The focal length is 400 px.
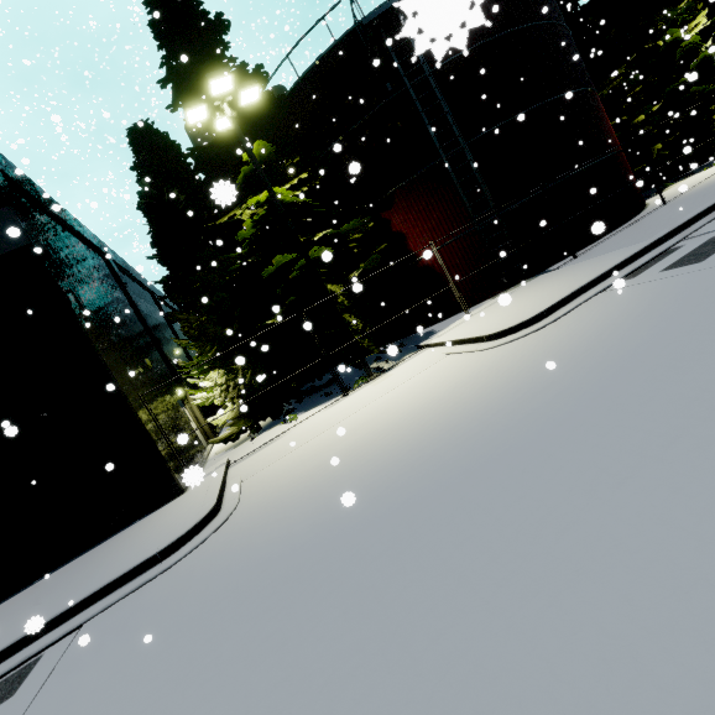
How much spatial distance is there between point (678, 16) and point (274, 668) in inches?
1231

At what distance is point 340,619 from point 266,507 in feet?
12.9

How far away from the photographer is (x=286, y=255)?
13.1m

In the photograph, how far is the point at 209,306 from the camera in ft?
47.0

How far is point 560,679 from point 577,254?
52.5ft

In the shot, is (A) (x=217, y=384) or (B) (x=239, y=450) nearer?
(B) (x=239, y=450)

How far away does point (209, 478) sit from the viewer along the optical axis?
10784 mm

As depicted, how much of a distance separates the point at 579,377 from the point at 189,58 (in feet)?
53.5

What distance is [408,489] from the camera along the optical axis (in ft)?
16.7

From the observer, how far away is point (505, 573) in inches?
121

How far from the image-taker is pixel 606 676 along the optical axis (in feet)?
6.86

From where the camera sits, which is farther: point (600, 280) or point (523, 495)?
point (600, 280)

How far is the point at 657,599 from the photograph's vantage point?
2.33 m

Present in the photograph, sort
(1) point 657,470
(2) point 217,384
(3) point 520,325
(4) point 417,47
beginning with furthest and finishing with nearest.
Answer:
(2) point 217,384 > (3) point 520,325 > (1) point 657,470 > (4) point 417,47

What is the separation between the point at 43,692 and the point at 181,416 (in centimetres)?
1167

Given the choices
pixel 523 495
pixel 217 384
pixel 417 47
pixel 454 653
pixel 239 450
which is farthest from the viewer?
pixel 217 384

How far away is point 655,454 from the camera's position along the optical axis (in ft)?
11.3

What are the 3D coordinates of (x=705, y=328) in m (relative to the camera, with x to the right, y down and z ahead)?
(4.45, -0.37, 5.09)

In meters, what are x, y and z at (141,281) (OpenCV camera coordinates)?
(-13.35, -4.68, 24.35)

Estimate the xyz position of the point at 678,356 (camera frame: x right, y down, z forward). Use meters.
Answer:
(3.84, 0.00, 4.77)

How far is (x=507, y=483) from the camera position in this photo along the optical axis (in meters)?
4.12

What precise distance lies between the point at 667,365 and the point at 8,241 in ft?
44.8

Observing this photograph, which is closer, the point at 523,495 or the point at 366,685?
the point at 366,685
